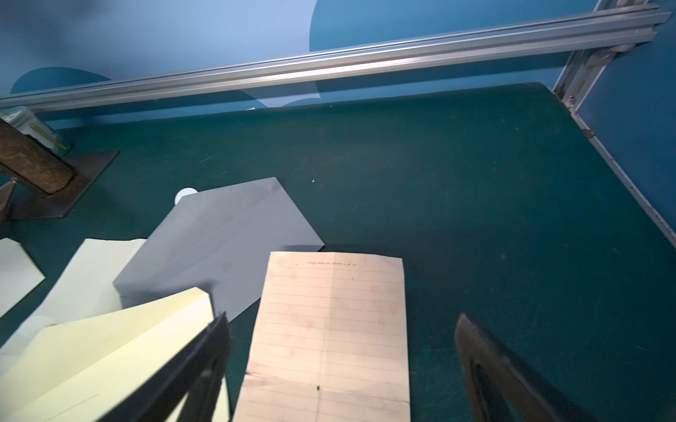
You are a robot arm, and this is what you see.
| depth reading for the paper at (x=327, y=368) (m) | 0.208 |
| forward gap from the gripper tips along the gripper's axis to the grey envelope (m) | 0.189 |
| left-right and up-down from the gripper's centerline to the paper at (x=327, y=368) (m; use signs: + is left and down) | [+0.011, +0.130] |
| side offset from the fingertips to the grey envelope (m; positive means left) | +0.163 |
